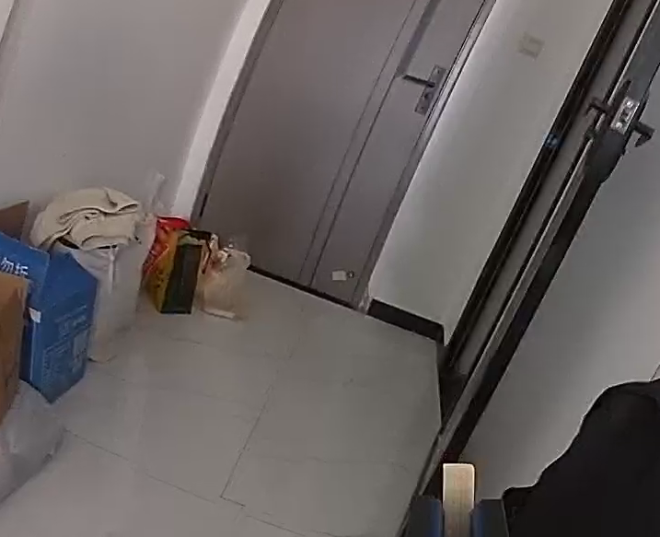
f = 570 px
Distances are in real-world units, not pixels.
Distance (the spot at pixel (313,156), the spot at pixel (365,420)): 1.19 m
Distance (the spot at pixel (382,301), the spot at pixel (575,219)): 1.66 m
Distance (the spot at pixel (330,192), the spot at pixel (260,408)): 1.14 m
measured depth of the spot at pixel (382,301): 2.45 m
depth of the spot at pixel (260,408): 1.48 m
